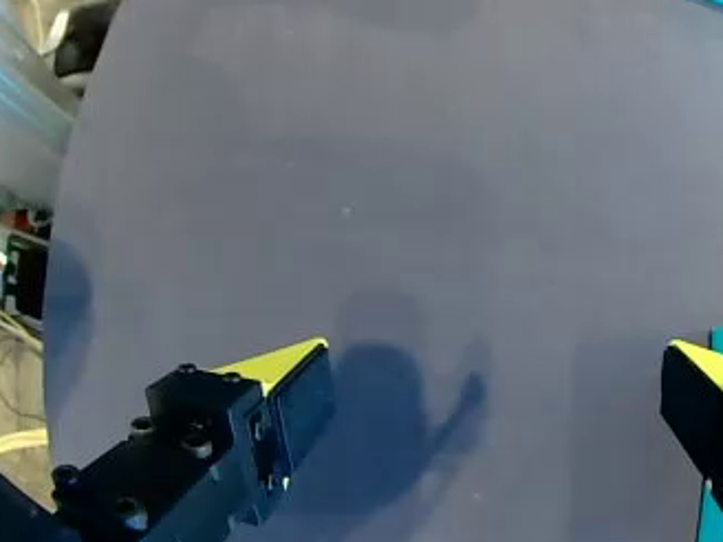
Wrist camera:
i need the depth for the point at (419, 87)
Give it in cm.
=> 38.8 cm or so.
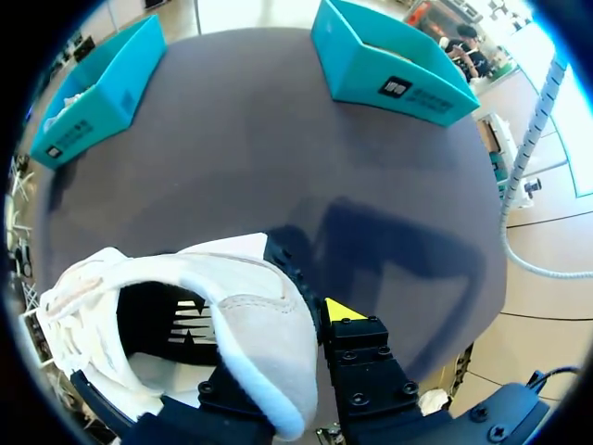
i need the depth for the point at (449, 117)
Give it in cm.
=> 34.6 cm or so.
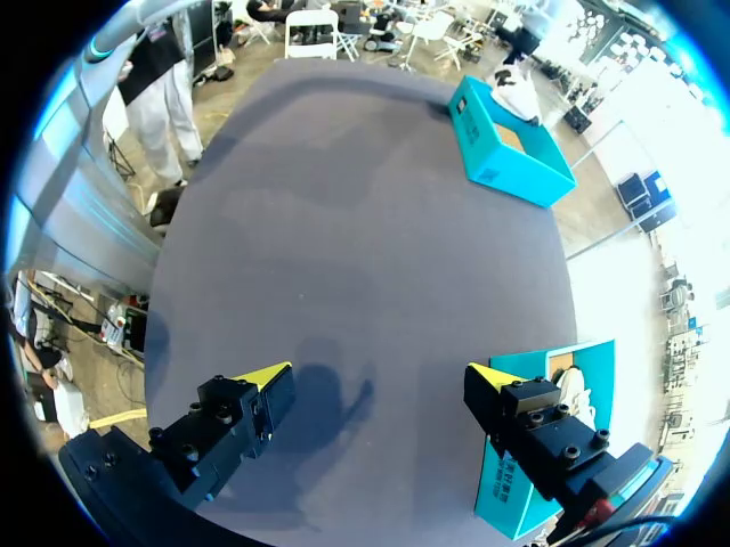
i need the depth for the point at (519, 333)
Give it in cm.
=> 43.5 cm or so.
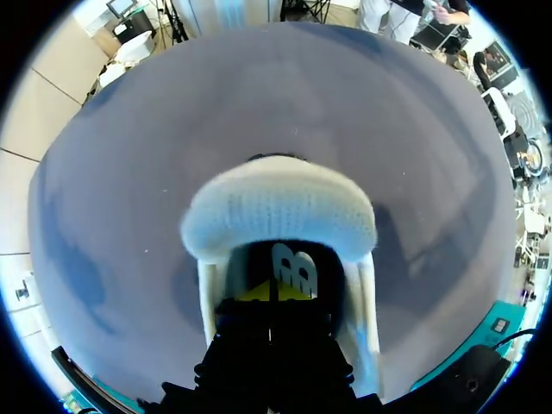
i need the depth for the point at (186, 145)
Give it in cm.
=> 15.2 cm or so.
